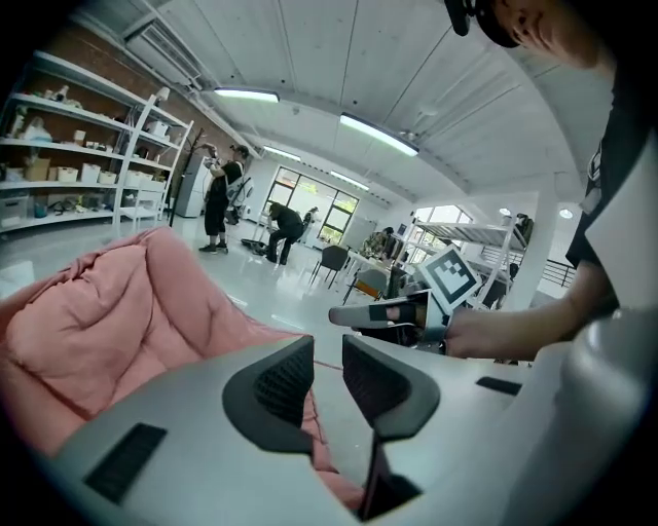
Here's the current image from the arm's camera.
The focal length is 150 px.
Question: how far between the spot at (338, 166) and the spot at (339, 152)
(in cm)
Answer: They're about 69.8 centimeters apart.

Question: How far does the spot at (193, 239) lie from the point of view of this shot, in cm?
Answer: That's 236.7 centimeters.

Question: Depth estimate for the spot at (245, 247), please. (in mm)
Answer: I'd estimate 3240 millimeters.

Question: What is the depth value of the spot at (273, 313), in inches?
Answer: Looks like 69.5 inches.

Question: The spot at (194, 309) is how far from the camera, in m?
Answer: That's 0.387 meters.

